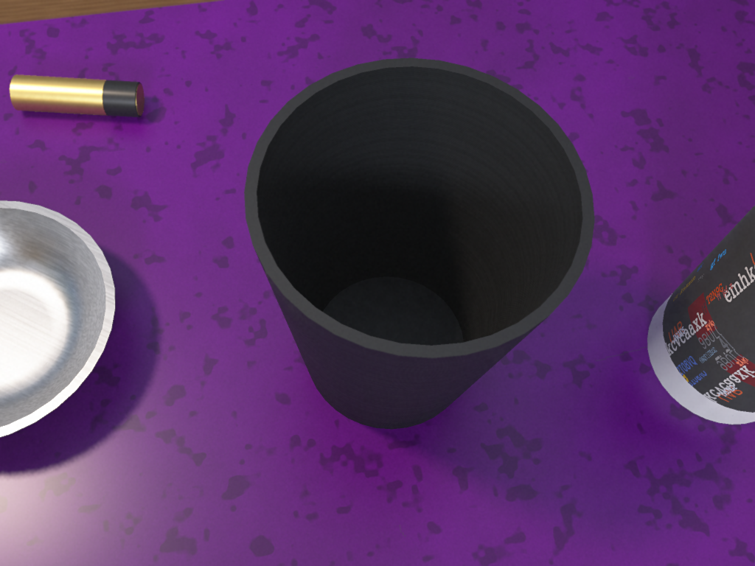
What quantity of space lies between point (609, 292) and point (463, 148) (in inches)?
4.17

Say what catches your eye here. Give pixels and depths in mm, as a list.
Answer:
- battery (77, 96): 315 mm

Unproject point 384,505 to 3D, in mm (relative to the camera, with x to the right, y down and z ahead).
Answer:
(2, 75, 264)

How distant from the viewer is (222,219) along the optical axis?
0.309 meters

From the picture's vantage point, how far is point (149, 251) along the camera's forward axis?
300 mm

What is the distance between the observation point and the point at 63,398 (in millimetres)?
250

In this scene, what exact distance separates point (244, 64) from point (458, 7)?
0.104 meters

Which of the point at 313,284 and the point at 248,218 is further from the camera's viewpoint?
the point at 313,284

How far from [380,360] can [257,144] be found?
63mm

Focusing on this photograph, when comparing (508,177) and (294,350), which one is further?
(294,350)

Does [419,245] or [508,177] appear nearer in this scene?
[508,177]

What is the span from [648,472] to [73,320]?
0.211m

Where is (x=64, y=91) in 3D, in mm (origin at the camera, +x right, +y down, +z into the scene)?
(-125, -77, 314)

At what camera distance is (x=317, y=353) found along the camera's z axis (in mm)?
209

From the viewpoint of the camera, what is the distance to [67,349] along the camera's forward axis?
276 mm

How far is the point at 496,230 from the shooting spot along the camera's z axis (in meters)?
0.246

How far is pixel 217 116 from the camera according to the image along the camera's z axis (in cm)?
33.0

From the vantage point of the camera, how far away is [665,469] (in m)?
0.276
